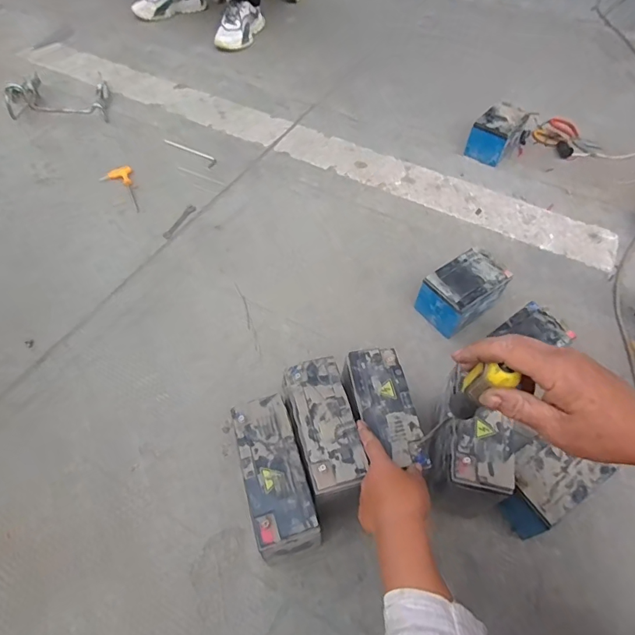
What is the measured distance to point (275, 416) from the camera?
1.908 ft

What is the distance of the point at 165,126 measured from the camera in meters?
1.32

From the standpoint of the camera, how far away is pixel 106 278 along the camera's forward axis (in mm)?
943

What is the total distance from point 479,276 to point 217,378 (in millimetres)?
538

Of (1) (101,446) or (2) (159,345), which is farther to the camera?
(2) (159,345)

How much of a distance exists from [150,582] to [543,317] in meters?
0.77

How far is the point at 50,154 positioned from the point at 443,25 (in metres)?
1.74

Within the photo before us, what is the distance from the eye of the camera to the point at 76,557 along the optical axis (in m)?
0.64

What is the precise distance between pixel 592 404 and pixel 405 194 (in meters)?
0.93

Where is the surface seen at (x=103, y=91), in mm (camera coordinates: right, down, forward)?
(-695, -737, 1417)

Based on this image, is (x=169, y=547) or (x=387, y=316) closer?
(x=169, y=547)

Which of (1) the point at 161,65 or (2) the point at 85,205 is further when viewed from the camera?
(1) the point at 161,65

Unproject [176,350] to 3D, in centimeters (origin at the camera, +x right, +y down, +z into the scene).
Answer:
(-26.9, 6.4, 83.3)

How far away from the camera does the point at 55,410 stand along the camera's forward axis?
76.4 cm

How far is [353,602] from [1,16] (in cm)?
254.2

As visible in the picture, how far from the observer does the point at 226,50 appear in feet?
5.23

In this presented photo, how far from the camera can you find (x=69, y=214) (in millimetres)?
1064

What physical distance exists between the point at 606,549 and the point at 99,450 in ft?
2.65

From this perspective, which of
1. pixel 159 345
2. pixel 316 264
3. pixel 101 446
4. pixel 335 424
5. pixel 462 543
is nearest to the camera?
pixel 335 424

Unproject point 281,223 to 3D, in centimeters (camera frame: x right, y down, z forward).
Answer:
(-8.9, -23.3, 107.9)

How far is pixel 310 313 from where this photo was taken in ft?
2.97

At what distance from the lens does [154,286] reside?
932mm

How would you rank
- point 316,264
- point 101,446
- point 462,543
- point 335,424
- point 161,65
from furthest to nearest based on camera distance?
point 161,65, point 316,264, point 101,446, point 462,543, point 335,424
